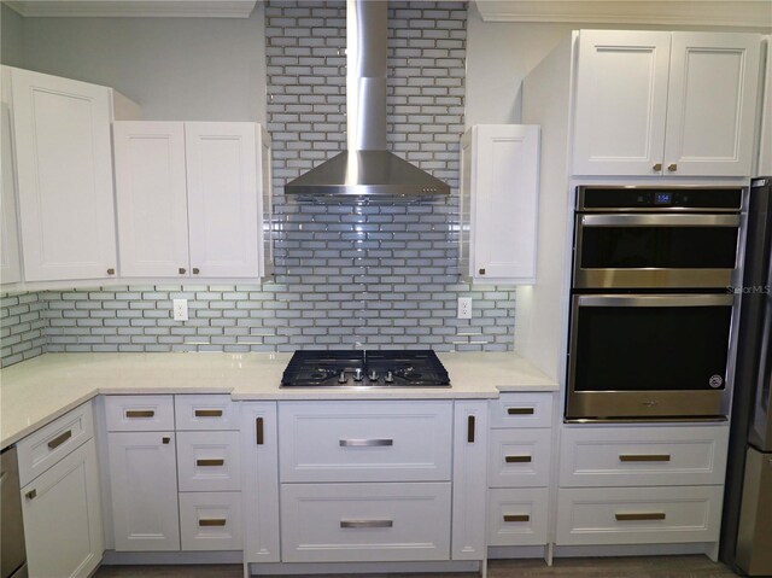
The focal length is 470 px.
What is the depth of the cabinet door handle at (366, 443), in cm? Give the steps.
Edge pixels: (339, 443), (393, 442)
Real size: about 25.8 cm
Size in pixels = sqrt((393 - 339)^2 + (443 - 442)^2) = 54 px
Distance = focal length * real size / size in pixels = 470 * 25.8 / 54 = 224.6 cm
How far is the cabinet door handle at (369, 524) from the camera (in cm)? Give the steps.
Edge pixels: (340, 524), (393, 523)
Real size: about 25.7 cm
Size in pixels = sqrt((393 - 340)^2 + (524 - 523)^2) = 53 px
Distance = focal length * real size / size in pixels = 470 * 25.7 / 53 = 227.9 cm
